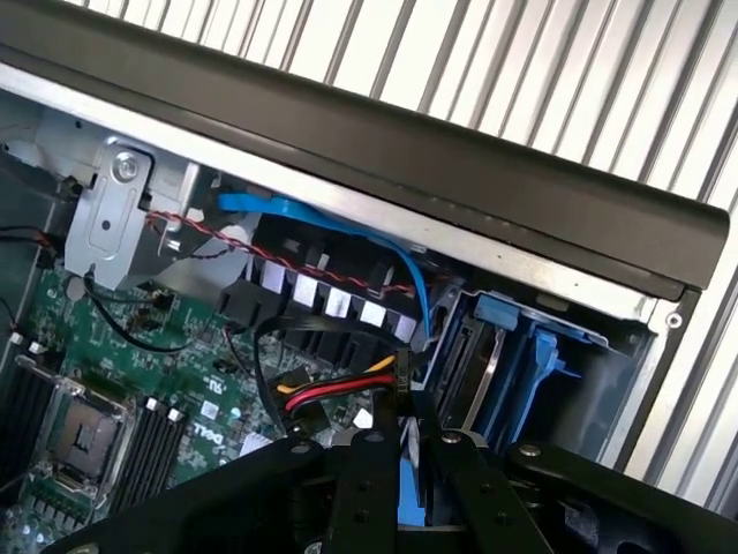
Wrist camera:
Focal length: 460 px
depth from camera for point (x=582, y=115)
Give it in centimeters.

roughly 32.4 cm

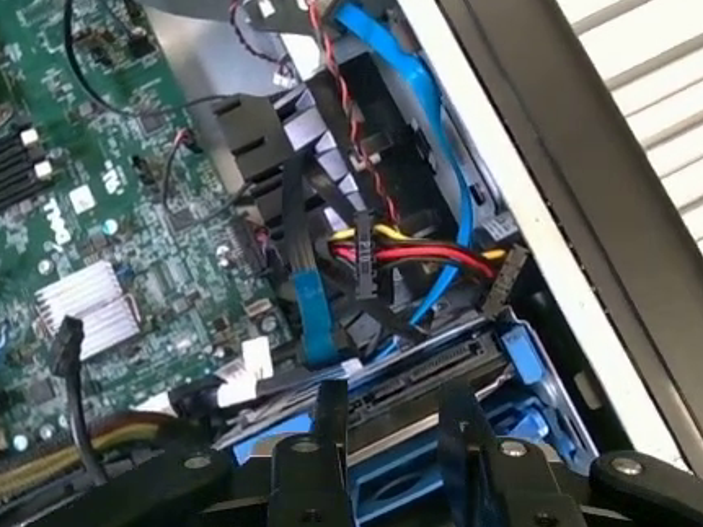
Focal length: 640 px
depth from camera for point (x=658, y=322)
Give it in centimeters.

roughly 18.9 cm

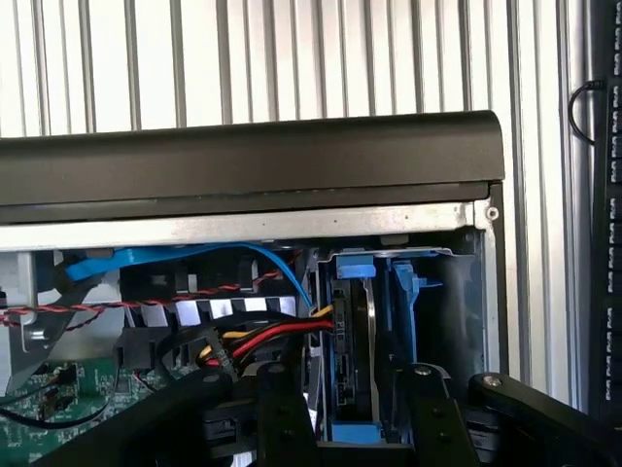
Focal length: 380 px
depth from camera for the disk at (x=355, y=351)
Give it in centimeters.

roughly 17.3 cm

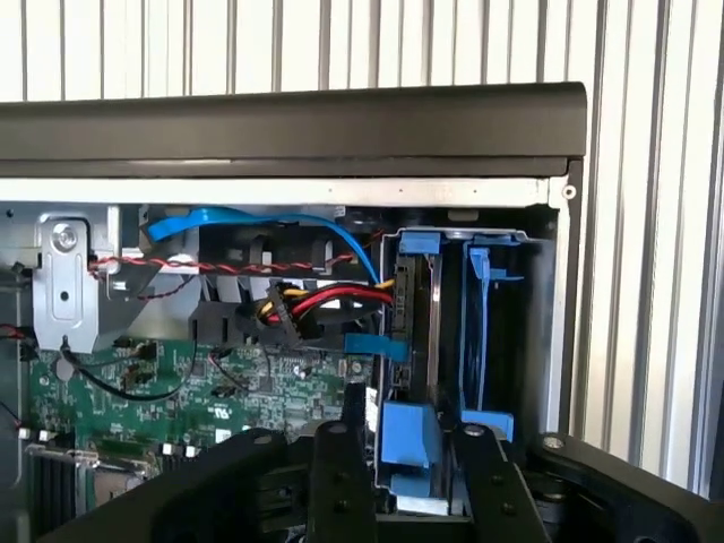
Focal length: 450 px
depth from camera for the motherboard at (x=170, y=385)
Give it in centimeters.

roughly 37.0 cm

